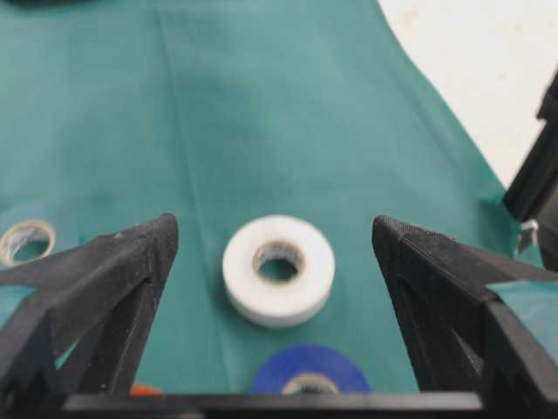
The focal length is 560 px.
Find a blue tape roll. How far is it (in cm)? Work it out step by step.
Position in the image: (301, 360)
Edges: (259, 369), (356, 368)
Size in pixels = sqrt((356 - 259)^2 + (369 - 368)^2) = 97 px
Actual size ≈ 5.9 cm
Depth = focal length * actual size / size in pixels = 560 * 5.9 / 97 = 34.1 cm
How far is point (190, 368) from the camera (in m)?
0.35
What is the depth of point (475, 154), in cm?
46.7
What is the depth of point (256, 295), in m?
0.36
